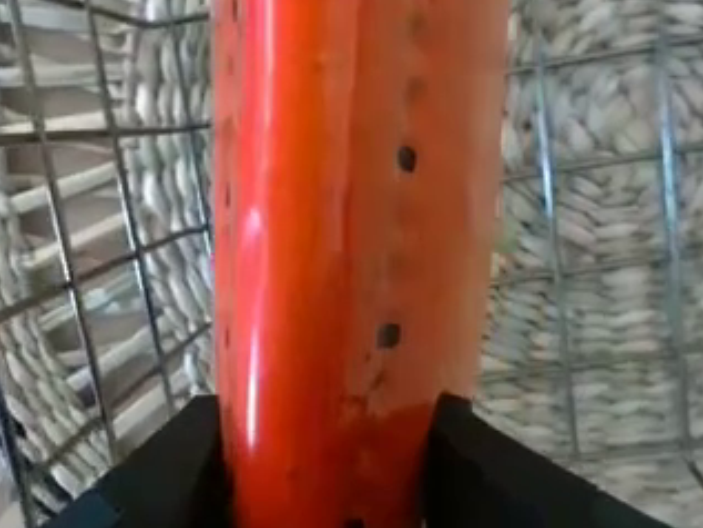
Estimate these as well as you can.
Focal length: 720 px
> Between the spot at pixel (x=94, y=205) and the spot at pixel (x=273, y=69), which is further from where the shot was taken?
the spot at pixel (x=94, y=205)
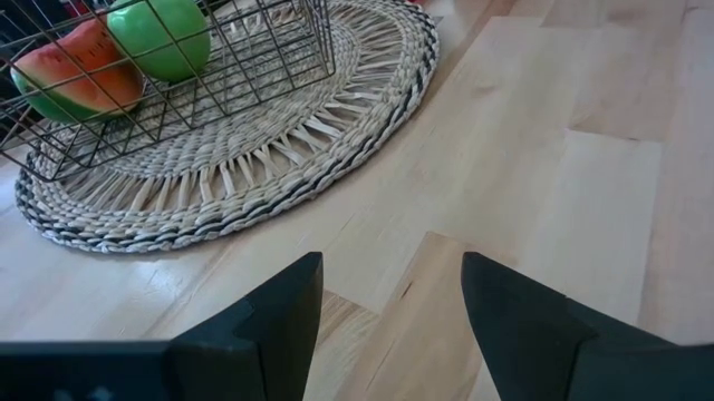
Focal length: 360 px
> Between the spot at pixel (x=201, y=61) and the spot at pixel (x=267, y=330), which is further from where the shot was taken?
the spot at pixel (x=201, y=61)
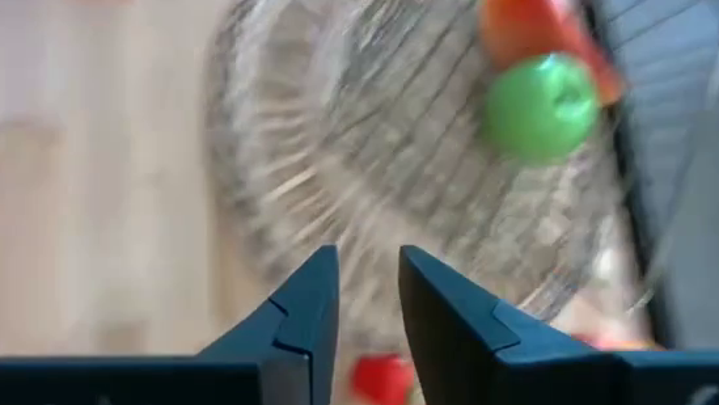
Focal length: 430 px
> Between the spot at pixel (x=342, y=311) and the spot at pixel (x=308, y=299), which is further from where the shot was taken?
the spot at pixel (x=342, y=311)
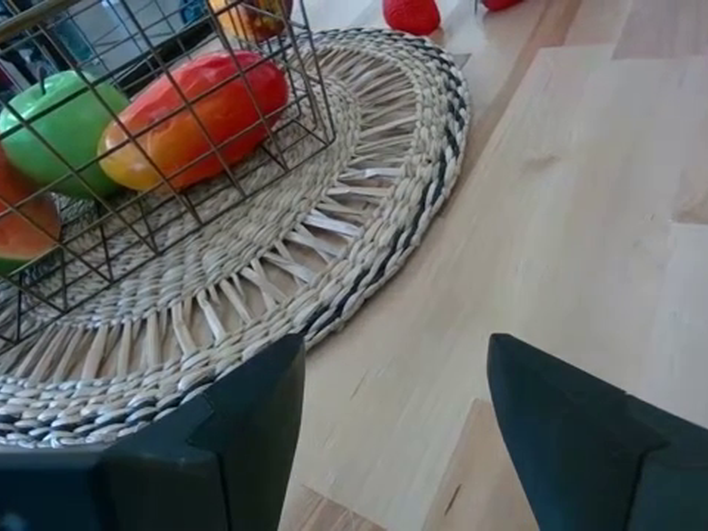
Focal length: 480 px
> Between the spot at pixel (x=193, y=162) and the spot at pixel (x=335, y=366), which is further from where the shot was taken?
the spot at pixel (x=193, y=162)
